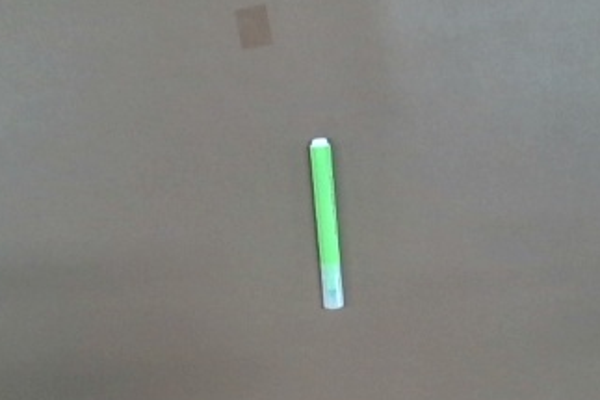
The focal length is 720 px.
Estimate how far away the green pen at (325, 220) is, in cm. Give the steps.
Real size ≈ 13.3 cm
Endpoints: (319, 138), (333, 307)
Size in pixels = √((333 − 319)² + (307 − 138)²) = 170 px
Distance from the camera = focal length × real size ÷ size in pixels = 720 × 13.3 ÷ 170 = 56.3 cm
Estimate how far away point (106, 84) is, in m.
0.550
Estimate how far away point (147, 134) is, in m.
0.556
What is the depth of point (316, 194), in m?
0.558
